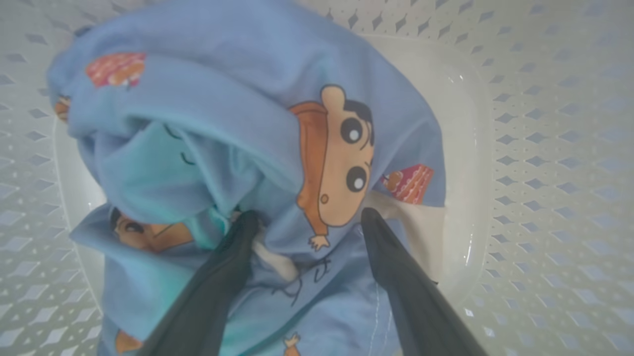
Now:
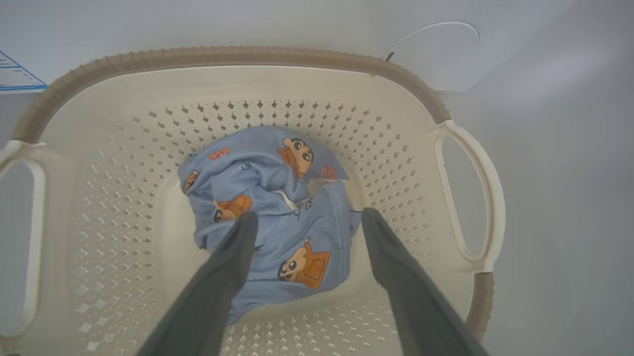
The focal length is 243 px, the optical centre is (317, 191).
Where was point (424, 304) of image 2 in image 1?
on the gripper
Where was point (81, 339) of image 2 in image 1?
out of view
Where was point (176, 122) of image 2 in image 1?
out of view
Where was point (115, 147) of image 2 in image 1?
out of view
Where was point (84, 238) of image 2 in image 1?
out of view
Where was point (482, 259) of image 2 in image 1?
out of view
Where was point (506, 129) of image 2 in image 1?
out of view
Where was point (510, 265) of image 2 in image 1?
out of view
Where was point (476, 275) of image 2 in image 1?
out of view
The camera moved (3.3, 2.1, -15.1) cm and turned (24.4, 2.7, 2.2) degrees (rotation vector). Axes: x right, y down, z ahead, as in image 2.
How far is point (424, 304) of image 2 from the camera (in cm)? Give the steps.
Same point in image 1: it moves with the camera, so can't triangulate
Estimated depth: about 6.1 cm
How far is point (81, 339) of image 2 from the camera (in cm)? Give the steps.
Same point in image 1: out of view, so can't triangulate
Estimated depth: about 14.6 cm
